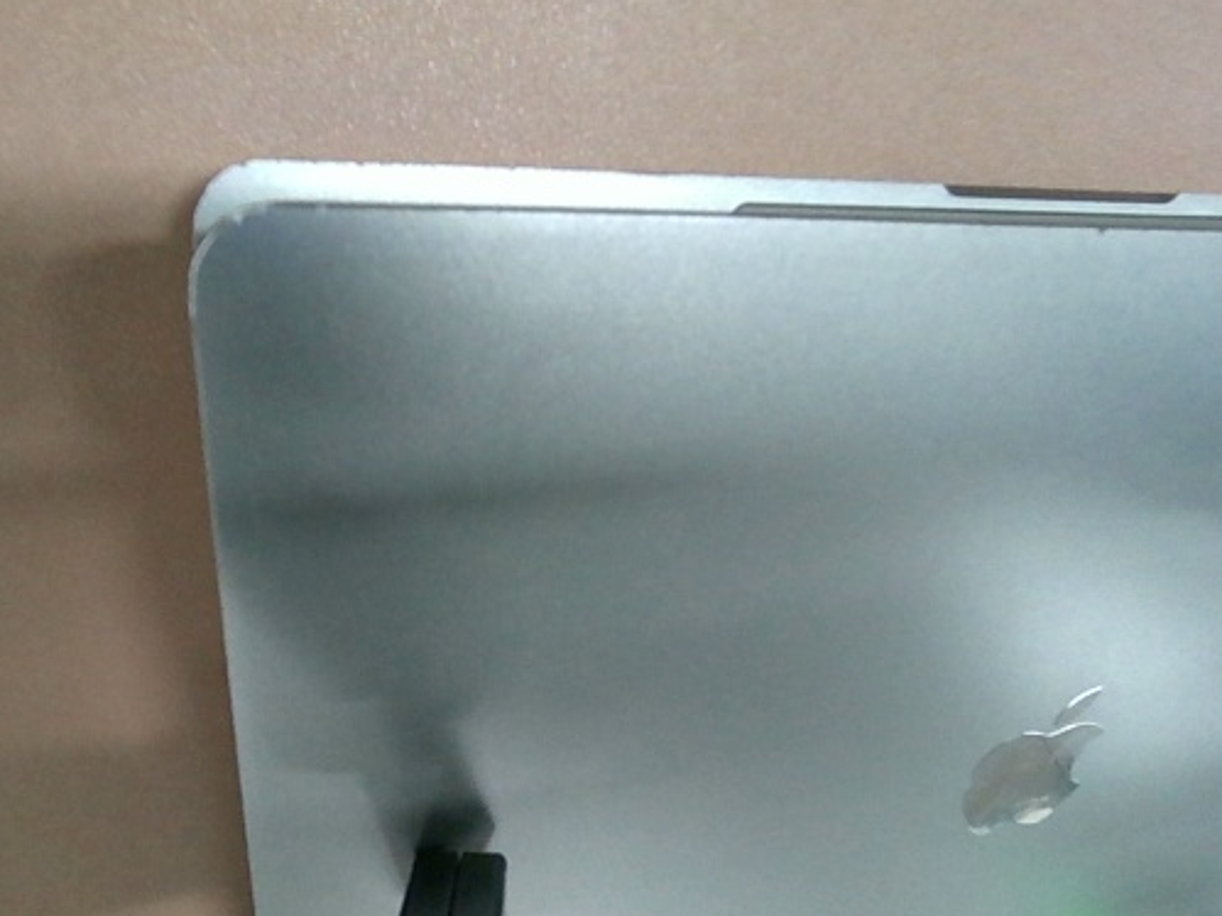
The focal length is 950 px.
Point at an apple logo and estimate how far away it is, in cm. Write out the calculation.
Pixel: (1024, 777)
Opposite edges: (964, 817), (1100, 733)
Size in the image = sqrt((1100 - 964)^2 + (817 - 733)^2) = 160 px
True size ≈ 3.9 cm
Distance = focal length * true size / size in the image = 950 * 3.9 / 160 = 23.2 cm
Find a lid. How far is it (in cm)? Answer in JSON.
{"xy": [708, 566], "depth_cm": 17.4}
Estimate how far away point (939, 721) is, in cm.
20.8
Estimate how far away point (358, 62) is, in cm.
13.8
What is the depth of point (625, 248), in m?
0.149
